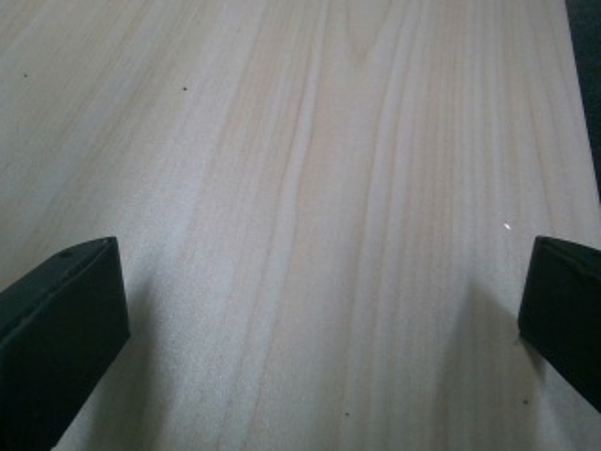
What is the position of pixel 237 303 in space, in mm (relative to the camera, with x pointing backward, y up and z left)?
(-98, -19, 15)

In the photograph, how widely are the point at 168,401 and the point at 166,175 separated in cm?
5.9

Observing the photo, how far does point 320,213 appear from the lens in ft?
0.363

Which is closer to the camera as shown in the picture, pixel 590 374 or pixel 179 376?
pixel 590 374

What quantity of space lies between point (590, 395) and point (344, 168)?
0.075 metres

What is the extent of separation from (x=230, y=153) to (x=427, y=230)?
59mm

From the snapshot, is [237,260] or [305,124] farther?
[305,124]

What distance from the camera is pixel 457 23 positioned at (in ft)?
0.491

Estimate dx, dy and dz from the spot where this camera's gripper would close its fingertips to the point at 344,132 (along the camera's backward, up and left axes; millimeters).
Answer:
(-11, 35, -8)

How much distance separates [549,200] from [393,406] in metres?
0.073

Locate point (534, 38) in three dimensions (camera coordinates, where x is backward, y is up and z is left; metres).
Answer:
(-0.147, 0.066, -0.083)

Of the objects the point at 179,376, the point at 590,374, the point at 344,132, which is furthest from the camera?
the point at 344,132

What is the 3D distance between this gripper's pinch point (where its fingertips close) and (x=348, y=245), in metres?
0.010

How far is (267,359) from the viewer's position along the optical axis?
0.303ft

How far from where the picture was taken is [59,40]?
0.136m

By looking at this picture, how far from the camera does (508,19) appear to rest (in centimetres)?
15.2

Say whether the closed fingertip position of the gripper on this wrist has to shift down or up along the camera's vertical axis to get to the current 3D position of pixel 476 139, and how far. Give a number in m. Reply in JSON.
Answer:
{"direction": "up", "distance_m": 0.032}

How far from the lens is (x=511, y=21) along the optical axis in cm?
15.1

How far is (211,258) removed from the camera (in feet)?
0.338

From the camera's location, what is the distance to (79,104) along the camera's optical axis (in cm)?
12.4

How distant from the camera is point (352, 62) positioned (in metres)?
0.138

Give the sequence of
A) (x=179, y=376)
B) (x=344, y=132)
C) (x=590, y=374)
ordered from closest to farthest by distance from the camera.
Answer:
(x=590, y=374) < (x=179, y=376) < (x=344, y=132)

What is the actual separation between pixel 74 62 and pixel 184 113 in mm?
45

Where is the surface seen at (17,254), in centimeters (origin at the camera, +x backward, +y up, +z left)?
(-10.0, -0.7, 7.2)

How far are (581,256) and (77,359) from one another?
8.7 centimetres

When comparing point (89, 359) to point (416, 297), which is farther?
point (416, 297)

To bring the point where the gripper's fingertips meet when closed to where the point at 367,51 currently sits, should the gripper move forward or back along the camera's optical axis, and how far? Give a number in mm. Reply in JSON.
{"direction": "forward", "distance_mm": 28}
